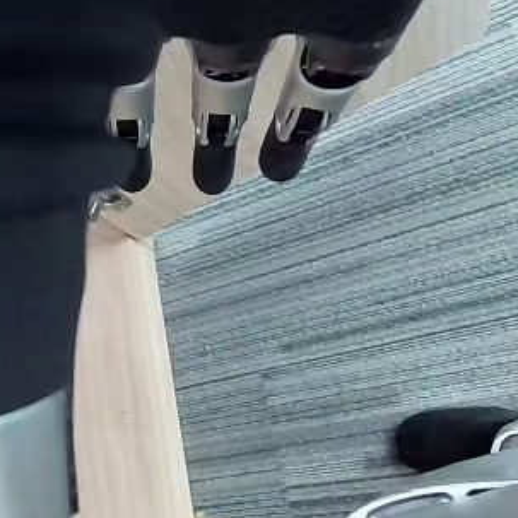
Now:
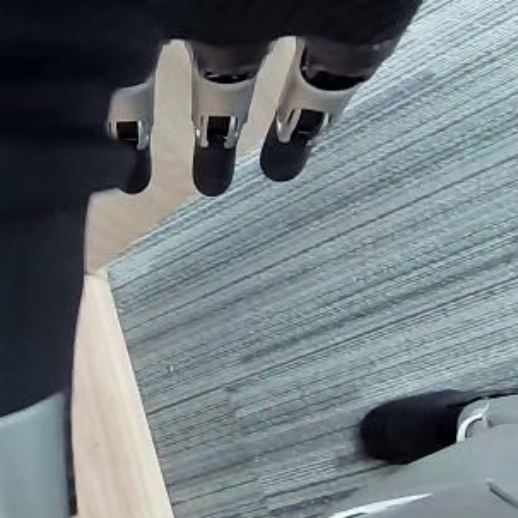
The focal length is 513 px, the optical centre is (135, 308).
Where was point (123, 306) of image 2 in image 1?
[166, 278]
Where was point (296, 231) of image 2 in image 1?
[357, 223]
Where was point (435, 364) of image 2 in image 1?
[484, 379]
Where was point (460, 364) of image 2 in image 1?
[511, 382]
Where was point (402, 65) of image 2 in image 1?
[498, 61]
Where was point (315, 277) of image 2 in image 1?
[370, 273]
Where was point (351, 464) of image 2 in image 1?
[380, 467]
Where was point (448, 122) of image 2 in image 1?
out of view
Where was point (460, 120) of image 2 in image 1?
out of view
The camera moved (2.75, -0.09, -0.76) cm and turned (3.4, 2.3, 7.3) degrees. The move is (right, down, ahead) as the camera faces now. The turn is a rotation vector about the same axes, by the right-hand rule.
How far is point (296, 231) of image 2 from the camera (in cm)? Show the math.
In image 1: (357, 223)
Lens distortion: small
Corrected for the turn = (357, 223) rotated by (-3.4, -2.3, -7.3) degrees = (321, 230)
Parallax in x = 321 - 296 = 25 px
Pixels from centre = 321 - 135 = 186 px
Depth = (focal length * move right - pixels from centre * move ahead) / parallax = (513 * 2.75 - 186 * (-0.76)) / 25 = (1410.75 - (-141.36)) / 25 = 1552.11 / 25 = 62.1 cm
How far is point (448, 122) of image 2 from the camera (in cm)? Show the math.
In image 1: out of view, so can't triangulate
Depth: about 57.0 cm
